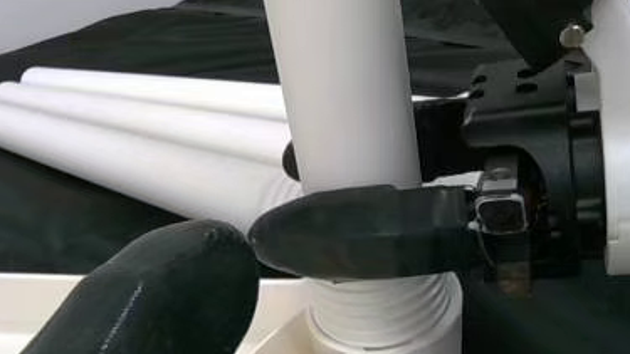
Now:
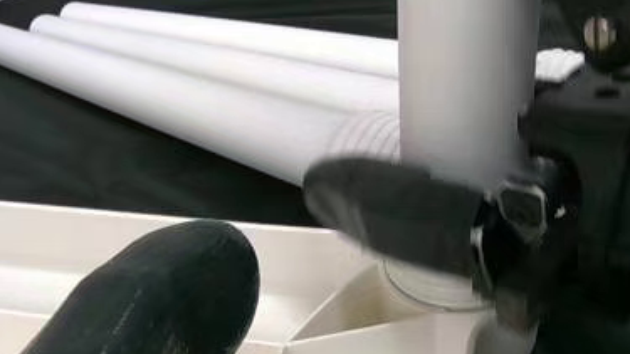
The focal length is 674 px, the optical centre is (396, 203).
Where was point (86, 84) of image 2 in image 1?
[44, 150]
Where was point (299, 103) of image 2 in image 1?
[239, 161]
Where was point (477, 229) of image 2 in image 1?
moved
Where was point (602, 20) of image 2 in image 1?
moved
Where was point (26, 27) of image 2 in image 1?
out of view
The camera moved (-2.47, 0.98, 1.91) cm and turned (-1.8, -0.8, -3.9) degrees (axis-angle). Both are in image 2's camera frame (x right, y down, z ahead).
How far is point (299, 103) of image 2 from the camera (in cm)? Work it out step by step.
Match in image 1: (239, 161)
Lens distortion: small
With the camera's turn undone = (239, 161) rotated by (1.8, 0.8, 3.9) degrees = (252, 130)
Disparity in x = 252 - 299 = -47 px
Pixels from centre = 252 - 396 = -144 px
Depth = (focal length · move right - pixels from centre · move ahead) / disparity = (674 · (-2.47) - (-144) · 1.91) / (-47) = (-1664.78 - (-275.04)) / (-47) = -1389.74 / (-47) = 29.6 cm
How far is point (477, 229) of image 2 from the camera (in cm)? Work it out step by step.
Match in image 1: it moved, so can't triangulate
Depth ≈ 15.5 cm
